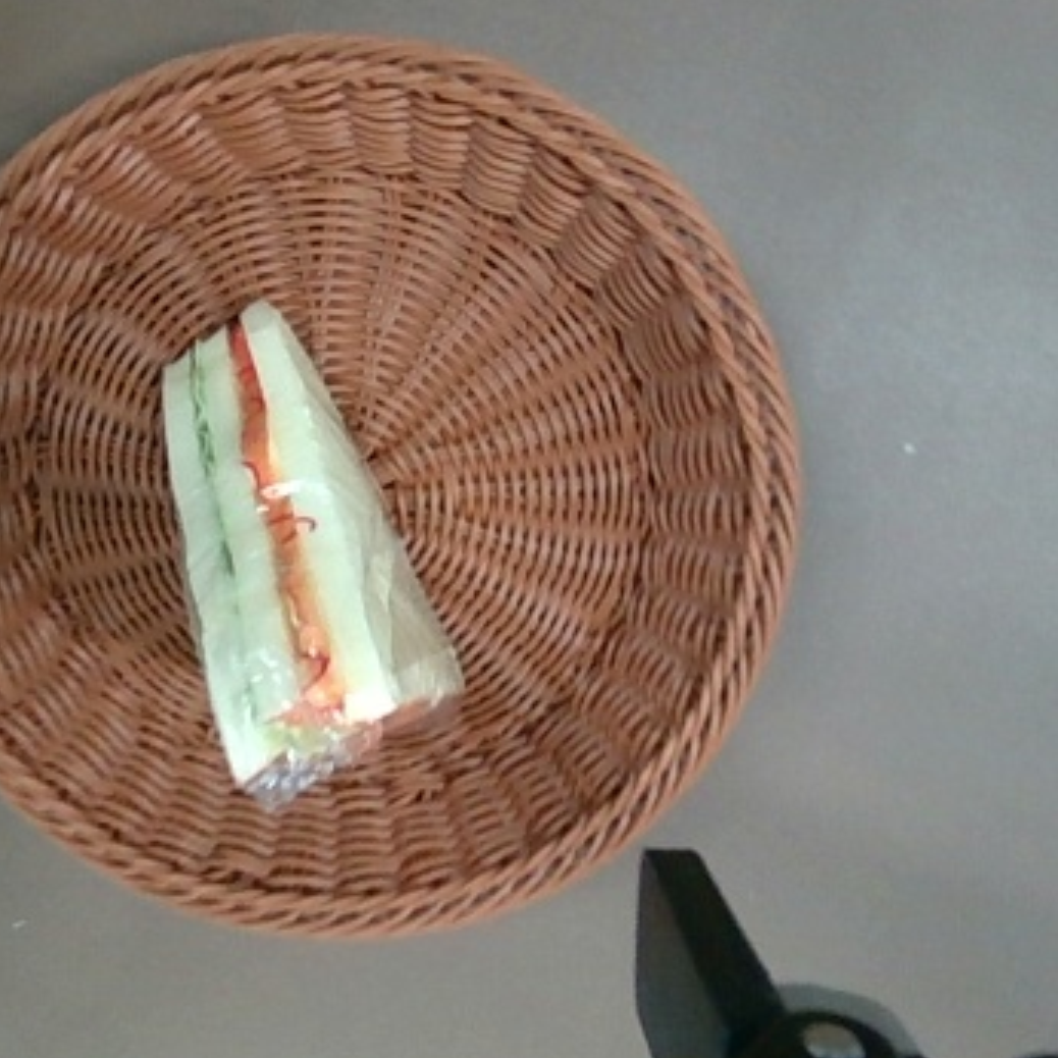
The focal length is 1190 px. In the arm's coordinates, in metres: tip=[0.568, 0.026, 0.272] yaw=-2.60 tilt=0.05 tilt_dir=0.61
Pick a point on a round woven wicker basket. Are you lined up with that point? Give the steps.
Round woven wicker basket: at (622, 316)
Going straight down, the gripper lands at: (373, 562)
Error right in the image ~ 0.079 m
Error up in the image ~ 0.067 m
Image right, in the arm's axes = (cos(yaw), sin(yaw)) = (cos(-2.60), sin(-2.60)) = (-0.857, -0.516)
Image up, in the arm's axes = (-sin(yaw), cos(yaw)) = (0.516, -0.857)
Move = error right * image right + error up * image up = 0.079 * (-0.857, -0.516) + 0.067 * (0.516, -0.857) = (-0.033, -0.098) m
Target = tip + move = (0.568, 0.026) + (-0.033, -0.098) = (0.535, -0.072) m
Distance to move = sqrt((-0.033)**2 + (-0.098)**2) = 0.103 m
Lined up (within 0.02 m)? 0.103 >= 0.02, so no
